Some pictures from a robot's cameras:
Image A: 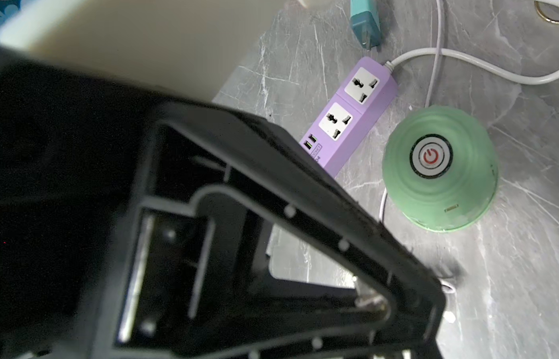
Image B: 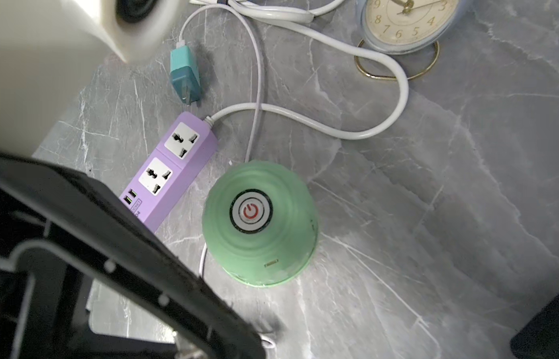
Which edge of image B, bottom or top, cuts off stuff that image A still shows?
Bottom.
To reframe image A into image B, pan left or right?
Right.
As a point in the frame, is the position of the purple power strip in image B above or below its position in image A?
Below.
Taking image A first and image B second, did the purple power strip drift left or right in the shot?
Left.
